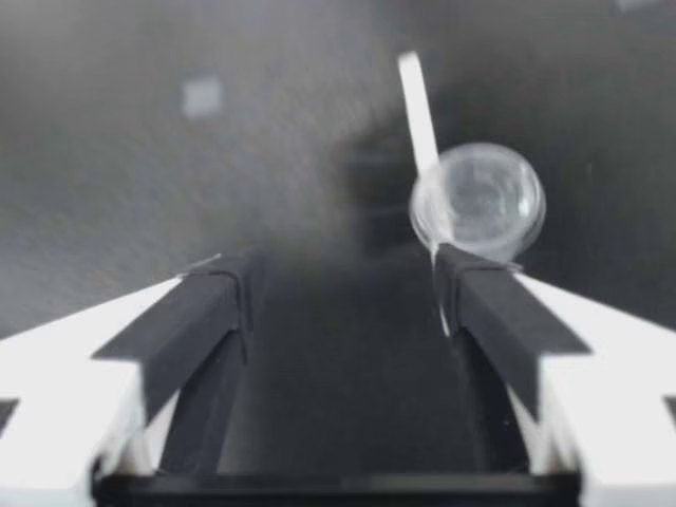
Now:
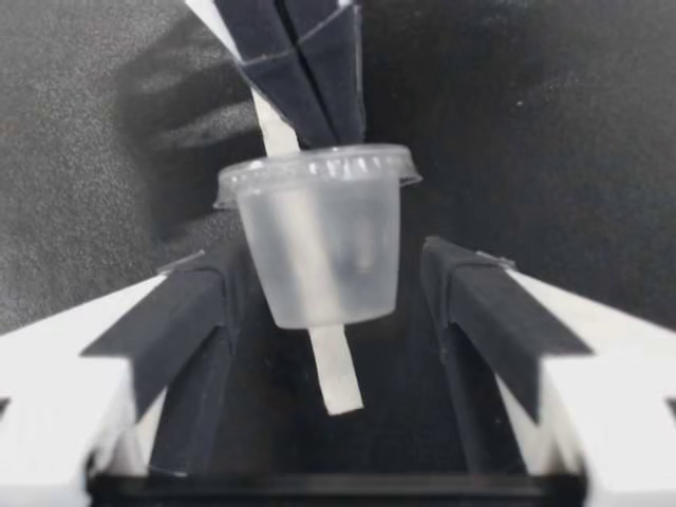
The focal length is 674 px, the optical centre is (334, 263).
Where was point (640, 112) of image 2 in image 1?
[663, 178]
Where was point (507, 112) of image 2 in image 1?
[578, 171]
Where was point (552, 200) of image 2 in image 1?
[603, 223]
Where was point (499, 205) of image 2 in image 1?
[568, 223]
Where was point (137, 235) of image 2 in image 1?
[330, 221]
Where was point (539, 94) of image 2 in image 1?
[599, 162]
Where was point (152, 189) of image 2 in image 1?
[342, 195]
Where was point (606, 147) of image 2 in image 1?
[640, 196]
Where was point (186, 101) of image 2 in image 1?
[370, 146]
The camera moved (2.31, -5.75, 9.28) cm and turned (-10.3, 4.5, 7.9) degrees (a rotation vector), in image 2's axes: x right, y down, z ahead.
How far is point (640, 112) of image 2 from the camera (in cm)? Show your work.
Same point in image 1: (663, 178)
Lens distortion: small
Without the rotation = (663, 178) rotated by (10.3, -4.5, -7.9) degrees = (590, 14)
Shift in y = 14 - 112 = -98 px
Pixels from centre = 14 - 263 = -249 px
Depth = (focal length * move down - pixels from centre * move ahead) / shift = (674 * (-5.75) - (-249) * 9.28) / (-98) = (-3875.5 - (-2310.72)) / (-98) = -1564.78 / (-98) = 16.0 cm
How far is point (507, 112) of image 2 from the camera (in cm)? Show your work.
Same point in image 1: (578, 171)
Lens distortion: small
Without the rotation = (578, 171) rotated by (10.3, -4.5, -7.9) degrees = (506, 17)
Shift in y = 17 - 112 = -95 px
Pixels from centre = 17 - 263 = -246 px
Depth = (focal length * move down - pixels from centre * move ahead) / shift = (674 * (-5.75) - (-246) * 9.28) / (-95) = (-3875.5 - (-2282.88)) / (-95) = -1592.62 / (-95) = 16.8 cm
